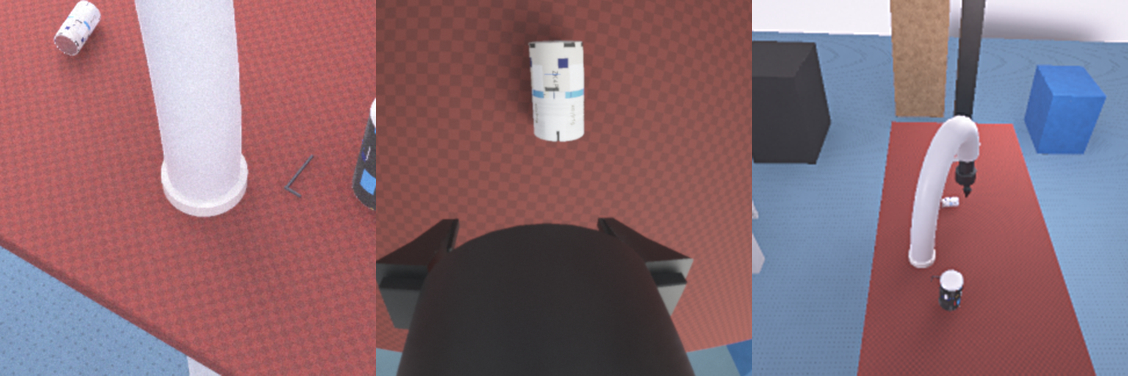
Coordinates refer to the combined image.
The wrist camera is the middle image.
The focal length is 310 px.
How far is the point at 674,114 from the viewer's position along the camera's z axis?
0.753 feet

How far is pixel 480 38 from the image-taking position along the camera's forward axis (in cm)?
18.0

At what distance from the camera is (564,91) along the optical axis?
0.575 feet

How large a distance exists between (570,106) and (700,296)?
0.31 m

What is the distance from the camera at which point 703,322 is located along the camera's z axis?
0.39 metres

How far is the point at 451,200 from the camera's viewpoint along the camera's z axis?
234mm

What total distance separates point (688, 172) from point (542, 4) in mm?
181

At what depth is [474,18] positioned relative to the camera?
0.17 metres

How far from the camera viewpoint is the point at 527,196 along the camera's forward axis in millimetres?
244

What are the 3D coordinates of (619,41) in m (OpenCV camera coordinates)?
(0.042, -0.102, 0.196)

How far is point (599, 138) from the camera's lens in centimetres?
22.9

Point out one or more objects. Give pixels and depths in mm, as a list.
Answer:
- battery (557, 89): 174 mm

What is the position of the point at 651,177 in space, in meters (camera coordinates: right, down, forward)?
(0.074, -0.010, 0.254)
